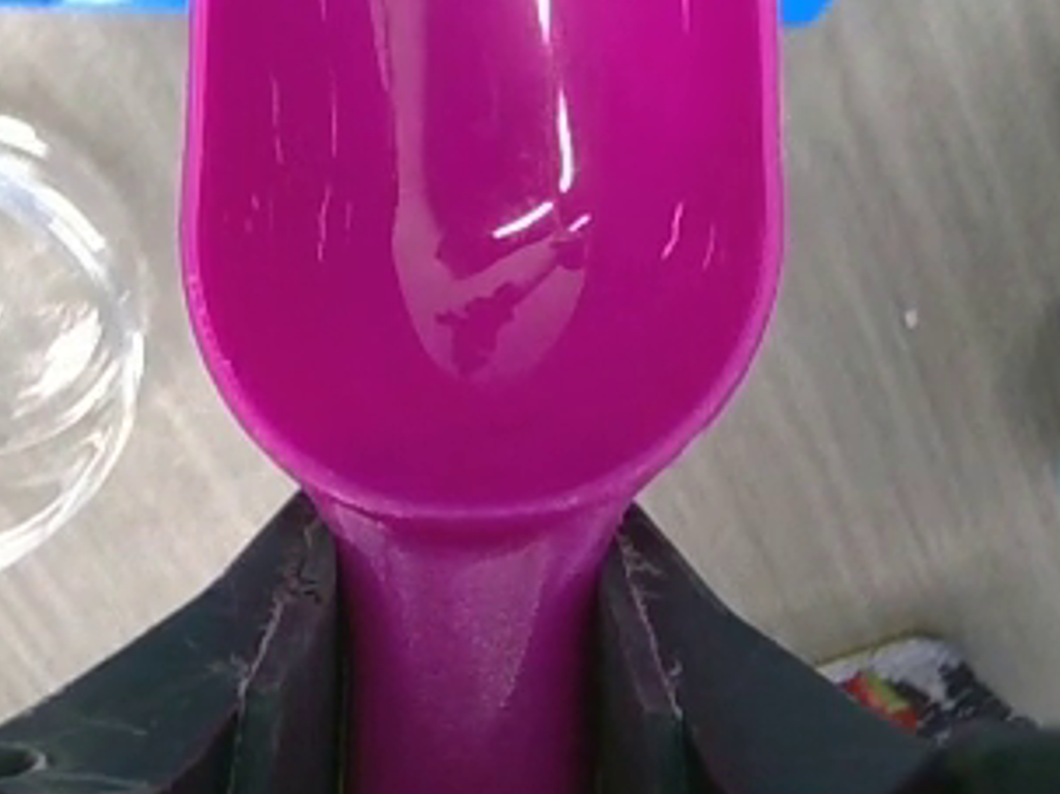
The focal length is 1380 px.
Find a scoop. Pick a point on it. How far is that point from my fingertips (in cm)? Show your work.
Where the fingertips would meet: pixel (476, 521), depth ~ 14.9 cm
Scoop: pixel (484, 201), depth ~ 13.5 cm
Forward = object depth - fingertip depth = 13.5 - 14.9 = -1.4 cm
Right of the fingertips ~ 0.1 cm
Down from the fingertips ~ -3.3 cm
Total distance = sqrt(forward**2 + right**2 + down**2) = sqrt((-1.4)**2 + 0.1**2 + (-3.3)**2) = 3.6 cm
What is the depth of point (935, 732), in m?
0.339
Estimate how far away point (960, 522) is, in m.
0.371
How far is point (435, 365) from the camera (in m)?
0.130
